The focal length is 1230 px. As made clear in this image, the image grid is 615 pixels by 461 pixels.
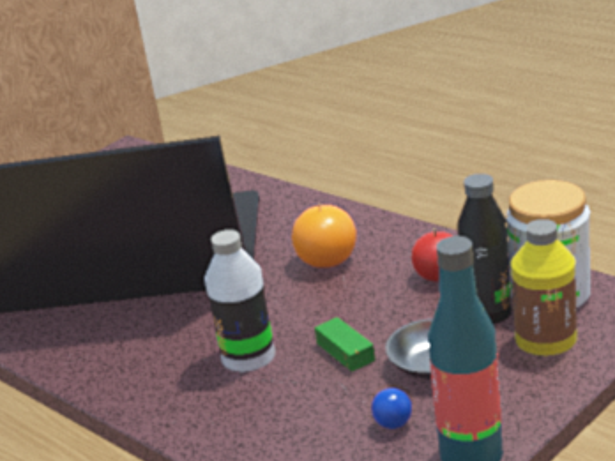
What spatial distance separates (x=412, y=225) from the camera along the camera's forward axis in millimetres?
1580

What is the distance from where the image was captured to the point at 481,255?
132.1cm

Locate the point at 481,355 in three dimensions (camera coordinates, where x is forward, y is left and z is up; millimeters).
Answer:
(1094, -153, -111)

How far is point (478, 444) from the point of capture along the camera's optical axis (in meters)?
1.138

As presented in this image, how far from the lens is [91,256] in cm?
146.6

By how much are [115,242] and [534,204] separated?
485mm

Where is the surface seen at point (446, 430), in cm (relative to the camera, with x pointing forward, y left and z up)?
(114.2, -12.8, -18.4)

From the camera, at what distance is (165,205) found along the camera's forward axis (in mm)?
1418

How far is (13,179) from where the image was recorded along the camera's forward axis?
1387 mm

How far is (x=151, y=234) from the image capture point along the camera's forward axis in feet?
4.740

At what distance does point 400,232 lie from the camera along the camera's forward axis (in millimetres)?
1568

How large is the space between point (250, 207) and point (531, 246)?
49.7 centimetres

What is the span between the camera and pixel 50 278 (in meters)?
1.487

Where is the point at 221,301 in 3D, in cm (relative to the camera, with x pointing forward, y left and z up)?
(130.6, 9.1, -7.5)
